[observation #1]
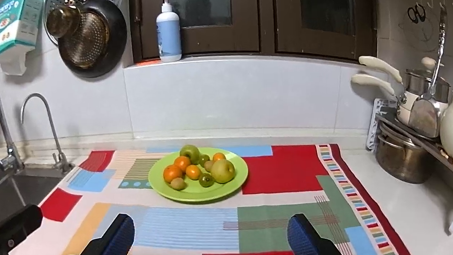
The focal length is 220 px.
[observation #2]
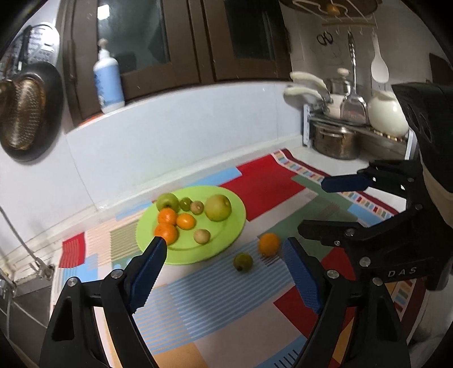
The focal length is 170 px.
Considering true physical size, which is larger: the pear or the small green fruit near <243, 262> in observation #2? the pear
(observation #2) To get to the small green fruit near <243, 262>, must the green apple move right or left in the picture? right
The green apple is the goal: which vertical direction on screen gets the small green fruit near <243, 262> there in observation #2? up
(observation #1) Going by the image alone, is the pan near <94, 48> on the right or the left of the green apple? left
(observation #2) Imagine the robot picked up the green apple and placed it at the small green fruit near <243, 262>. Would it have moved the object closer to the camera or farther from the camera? closer
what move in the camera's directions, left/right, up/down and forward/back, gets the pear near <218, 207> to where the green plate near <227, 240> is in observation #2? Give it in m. 0.014 metres to the right, 0.050 metres down, 0.036 metres back
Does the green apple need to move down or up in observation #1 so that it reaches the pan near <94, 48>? up
